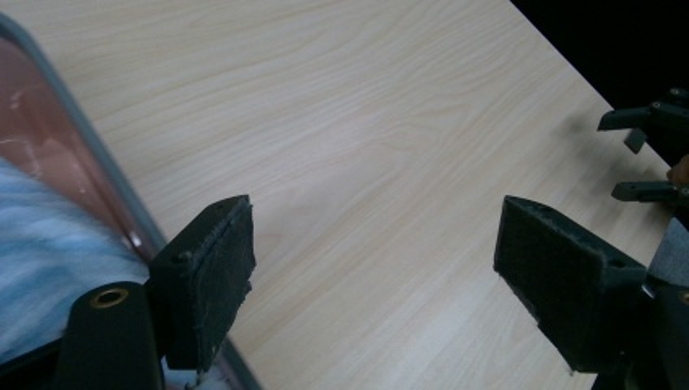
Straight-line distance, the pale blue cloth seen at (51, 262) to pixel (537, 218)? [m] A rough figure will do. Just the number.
0.16
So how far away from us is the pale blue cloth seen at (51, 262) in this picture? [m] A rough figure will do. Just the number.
0.13
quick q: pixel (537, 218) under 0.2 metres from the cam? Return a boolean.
True
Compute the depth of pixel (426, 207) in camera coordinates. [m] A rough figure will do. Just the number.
0.29
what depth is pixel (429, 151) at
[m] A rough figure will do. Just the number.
0.32
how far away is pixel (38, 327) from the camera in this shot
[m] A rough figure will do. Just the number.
0.14
